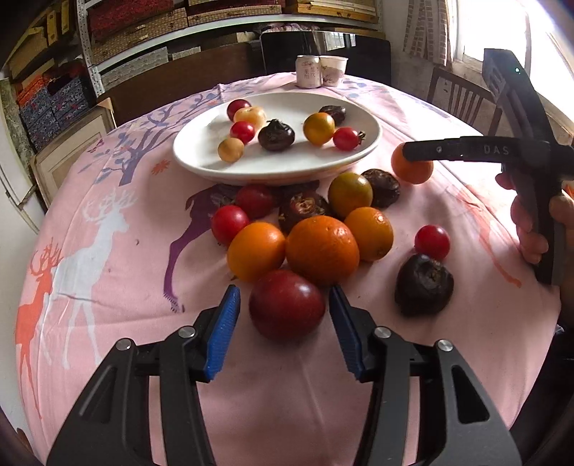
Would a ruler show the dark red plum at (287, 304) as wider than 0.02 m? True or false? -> true
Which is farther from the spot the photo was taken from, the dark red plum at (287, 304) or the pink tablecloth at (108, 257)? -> pink tablecloth
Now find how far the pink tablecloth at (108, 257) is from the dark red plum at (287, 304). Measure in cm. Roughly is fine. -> 19
